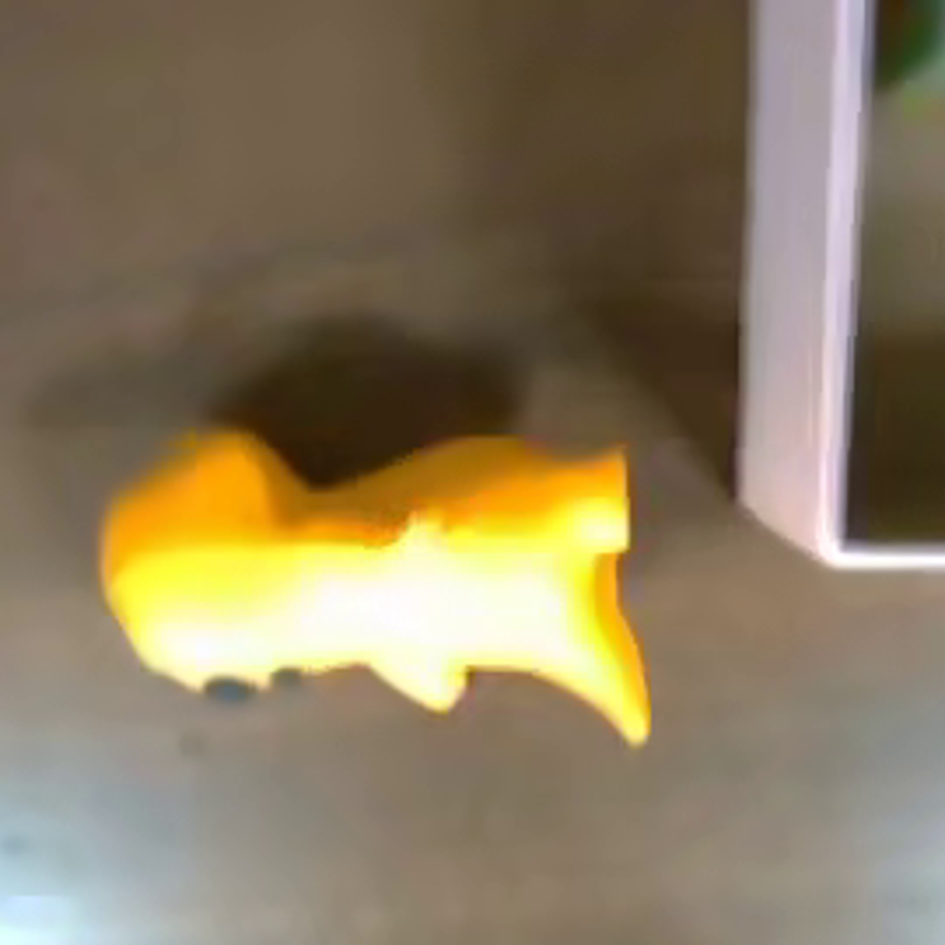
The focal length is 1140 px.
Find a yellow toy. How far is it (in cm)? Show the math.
Position in the image: (425, 572)
Edges: (105, 532), (619, 596)
Size in pixels = sqrt((619 - 105)^2 + (596 - 532)^2) = 518 px
Actual size ≈ 13.7 cm
Depth = focal length * actual size / size in pixels = 1140 * 13.7 / 518 = 30.2 cm
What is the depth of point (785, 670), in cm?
34.2
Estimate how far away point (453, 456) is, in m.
0.30
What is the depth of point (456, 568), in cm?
28.0
